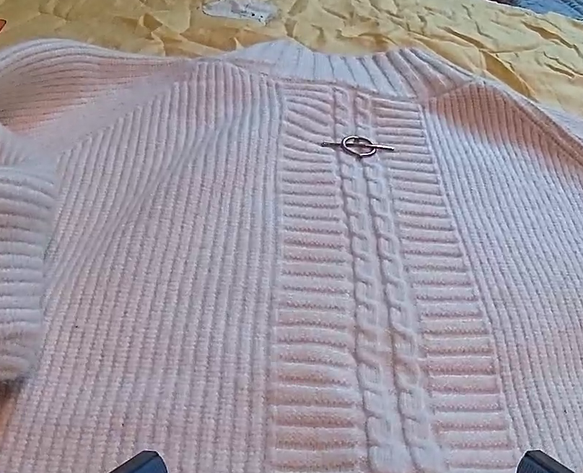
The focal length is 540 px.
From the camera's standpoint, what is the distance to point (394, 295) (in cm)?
20.8

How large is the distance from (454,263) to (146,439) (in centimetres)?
14.3

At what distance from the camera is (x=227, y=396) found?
16.9 cm

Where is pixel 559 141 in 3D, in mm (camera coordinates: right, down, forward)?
(157, -62, 293)

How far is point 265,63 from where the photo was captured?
31.9 centimetres

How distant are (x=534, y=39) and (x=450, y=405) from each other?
0.45 m

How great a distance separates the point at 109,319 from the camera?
188 mm

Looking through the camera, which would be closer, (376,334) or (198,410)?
(198,410)

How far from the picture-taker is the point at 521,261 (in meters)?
0.23

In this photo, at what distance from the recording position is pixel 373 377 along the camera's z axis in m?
0.18

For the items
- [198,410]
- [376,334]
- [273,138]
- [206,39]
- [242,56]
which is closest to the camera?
[198,410]

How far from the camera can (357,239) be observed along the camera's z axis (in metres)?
0.23

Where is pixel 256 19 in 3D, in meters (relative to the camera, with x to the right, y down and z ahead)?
(-0.031, -0.177, 0.416)

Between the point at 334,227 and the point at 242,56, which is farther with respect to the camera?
the point at 242,56

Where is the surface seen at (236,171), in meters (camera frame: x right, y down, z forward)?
(-0.026, -0.031, 0.252)

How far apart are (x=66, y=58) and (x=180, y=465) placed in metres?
0.23

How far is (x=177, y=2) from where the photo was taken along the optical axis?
44.1 centimetres

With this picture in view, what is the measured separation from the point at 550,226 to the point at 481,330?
0.286ft

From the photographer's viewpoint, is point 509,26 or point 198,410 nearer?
point 198,410

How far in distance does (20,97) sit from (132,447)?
19.7cm

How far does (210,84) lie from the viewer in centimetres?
30.0

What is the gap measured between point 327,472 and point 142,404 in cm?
6.3

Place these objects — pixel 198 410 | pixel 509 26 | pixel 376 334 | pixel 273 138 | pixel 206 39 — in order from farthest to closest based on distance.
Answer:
pixel 509 26 → pixel 206 39 → pixel 273 138 → pixel 376 334 → pixel 198 410
